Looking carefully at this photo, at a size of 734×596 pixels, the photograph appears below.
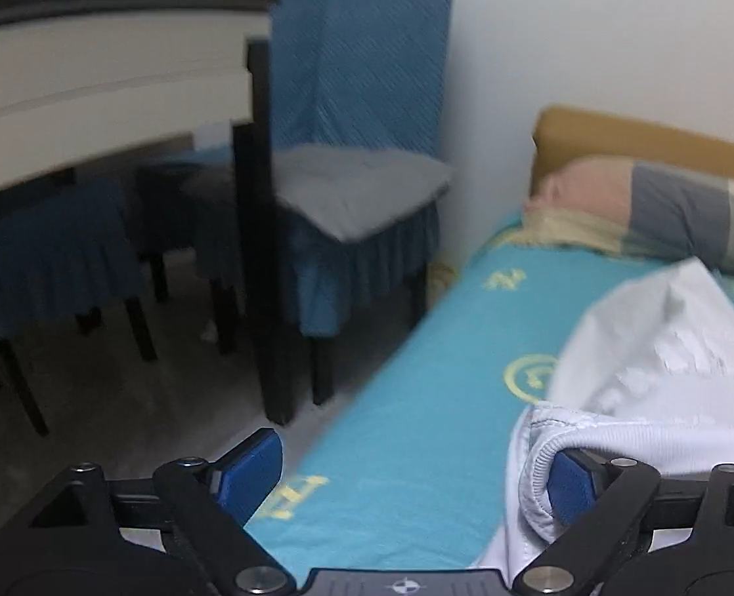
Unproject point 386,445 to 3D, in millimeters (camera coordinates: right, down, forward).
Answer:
(14, 114, 368)

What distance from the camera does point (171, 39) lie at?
1.794ft

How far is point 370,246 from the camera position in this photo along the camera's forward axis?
95.0 cm

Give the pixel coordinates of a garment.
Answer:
(698,362)

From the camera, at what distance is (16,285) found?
0.80m

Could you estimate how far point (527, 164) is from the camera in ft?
3.77

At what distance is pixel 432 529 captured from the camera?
0.29 meters

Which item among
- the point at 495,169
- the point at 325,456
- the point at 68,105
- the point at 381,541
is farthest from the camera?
the point at 495,169

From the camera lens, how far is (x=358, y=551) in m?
0.28

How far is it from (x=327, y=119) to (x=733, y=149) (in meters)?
0.99

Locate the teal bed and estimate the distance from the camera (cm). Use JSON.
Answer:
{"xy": [415, 454], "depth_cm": 35.8}

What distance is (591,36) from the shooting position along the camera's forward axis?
94.0 cm

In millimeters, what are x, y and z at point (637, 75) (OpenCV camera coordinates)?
(607, -516, 914)

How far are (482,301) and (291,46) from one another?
1075 millimetres

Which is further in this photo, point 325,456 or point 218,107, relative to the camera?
point 218,107

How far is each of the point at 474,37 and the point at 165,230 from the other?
96.9cm

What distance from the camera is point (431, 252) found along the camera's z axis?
1170 mm

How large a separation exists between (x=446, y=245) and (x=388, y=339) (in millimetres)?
325

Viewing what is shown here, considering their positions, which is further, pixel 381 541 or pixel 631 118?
pixel 631 118
